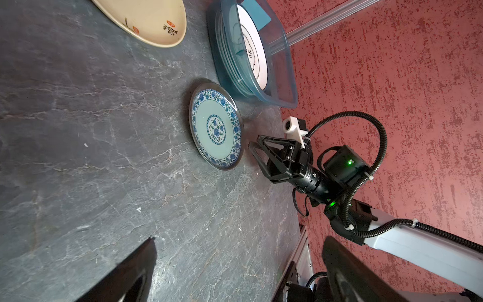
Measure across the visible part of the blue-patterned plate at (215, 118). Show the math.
True span ≈ 14.9 cm
Opposite edges: (201, 85), (231, 167)
Span in the image = sqrt((231 - 201)^2 + (167 - 85)^2) = 87 px
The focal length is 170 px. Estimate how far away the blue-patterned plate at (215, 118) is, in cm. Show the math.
Distance from the camera = focal length * true span / span in the image = 170 * 14.9 / 87 = 29.1 cm
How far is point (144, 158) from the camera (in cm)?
20.5
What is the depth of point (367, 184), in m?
0.603
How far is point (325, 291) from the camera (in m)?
0.378
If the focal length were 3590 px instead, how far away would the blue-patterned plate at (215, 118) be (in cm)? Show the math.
Distance from the camera = focal length * true span / span in the image = 3590 * 14.9 / 87 = 614.8 cm
